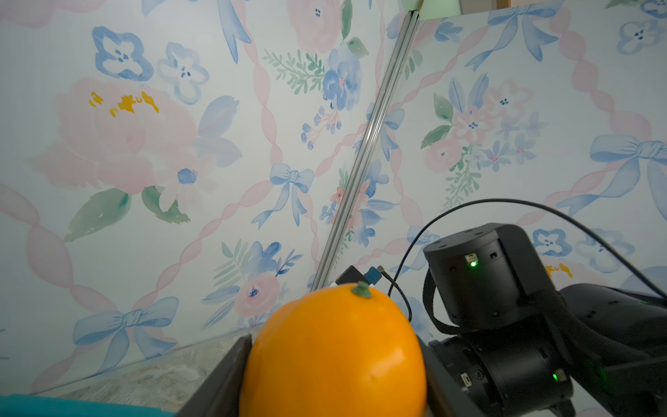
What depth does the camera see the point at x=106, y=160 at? ~12.8 in
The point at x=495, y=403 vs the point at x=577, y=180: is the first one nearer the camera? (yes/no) yes
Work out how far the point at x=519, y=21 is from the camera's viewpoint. ~22.1 in
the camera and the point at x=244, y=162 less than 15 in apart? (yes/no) no
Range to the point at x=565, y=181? ~19.1 in
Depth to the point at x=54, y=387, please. ~14.0 in
